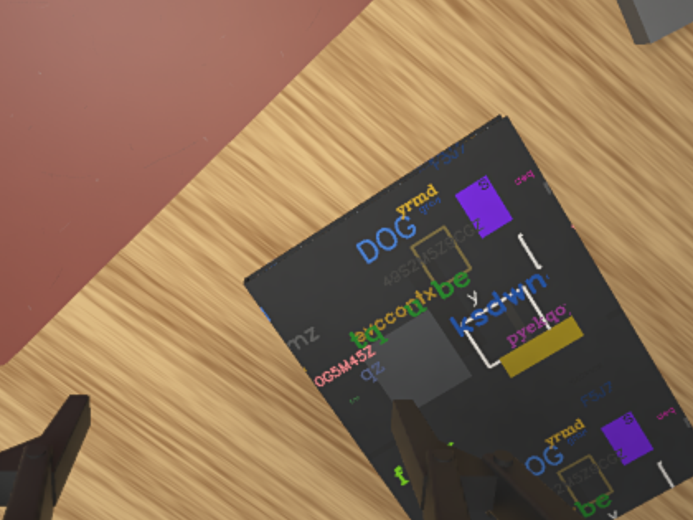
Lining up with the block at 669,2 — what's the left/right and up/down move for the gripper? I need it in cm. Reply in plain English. Correction is 17.7 cm right and 12.0 cm up.
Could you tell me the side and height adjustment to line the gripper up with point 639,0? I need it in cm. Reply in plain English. Move 16.5 cm right and 12.1 cm up to align with point 639,0.
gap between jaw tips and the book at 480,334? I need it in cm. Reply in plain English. approx 15.6 cm
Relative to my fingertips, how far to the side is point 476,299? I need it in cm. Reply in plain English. Should be 10.7 cm right.
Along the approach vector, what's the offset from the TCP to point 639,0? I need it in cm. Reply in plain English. 10.8 cm from the fingertips.
